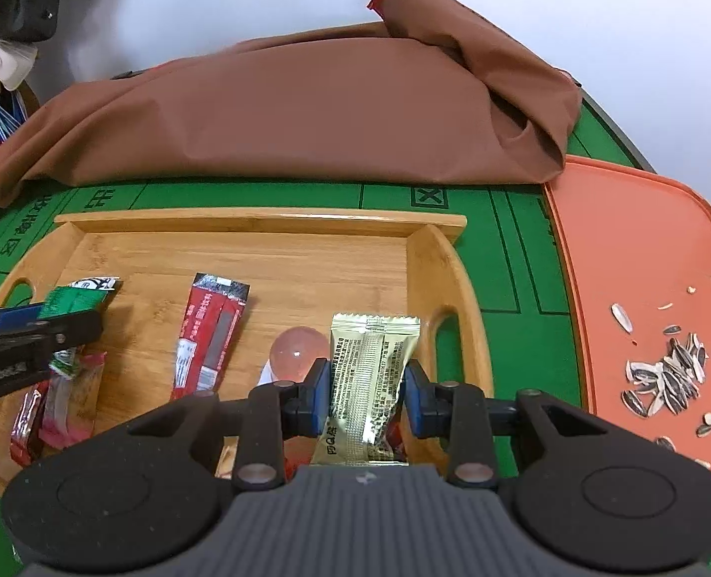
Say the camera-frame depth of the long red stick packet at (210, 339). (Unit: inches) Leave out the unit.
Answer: 7.9
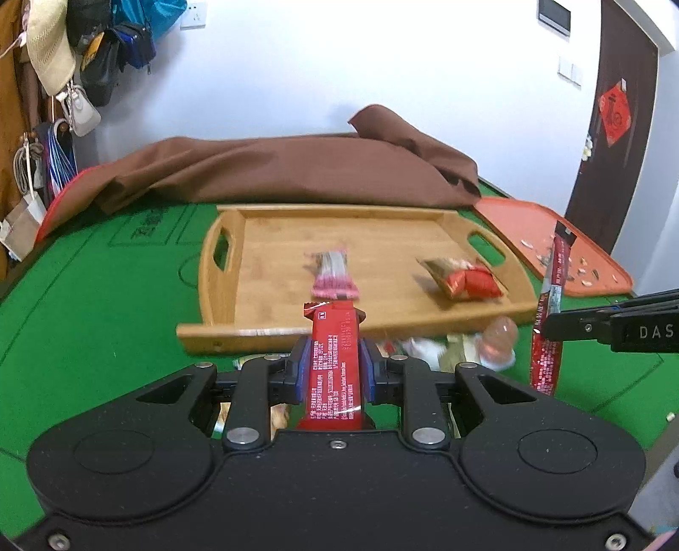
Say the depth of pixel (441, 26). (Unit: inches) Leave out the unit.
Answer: 32.1
